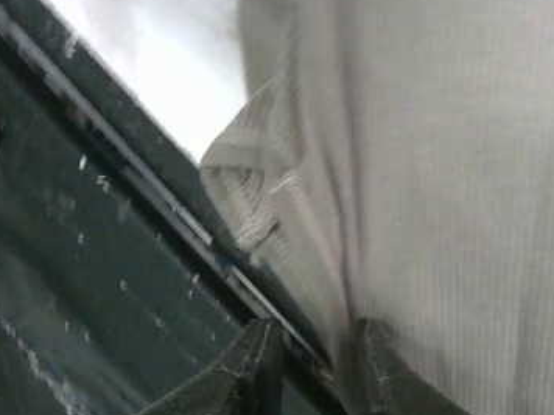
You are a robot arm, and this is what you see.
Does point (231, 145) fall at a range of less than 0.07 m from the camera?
no

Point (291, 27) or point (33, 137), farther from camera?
Point (33, 137), it's more distant.

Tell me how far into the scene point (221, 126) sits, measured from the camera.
The camera is 0.156 m from point (221, 126).

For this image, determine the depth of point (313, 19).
0.138 m from the camera.

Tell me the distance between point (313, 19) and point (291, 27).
~0.006 m

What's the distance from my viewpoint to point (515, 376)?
Estimated at 0.133 m.

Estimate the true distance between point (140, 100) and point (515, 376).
Just about 0.116 m.

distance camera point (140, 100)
Maybe 0.164 m.

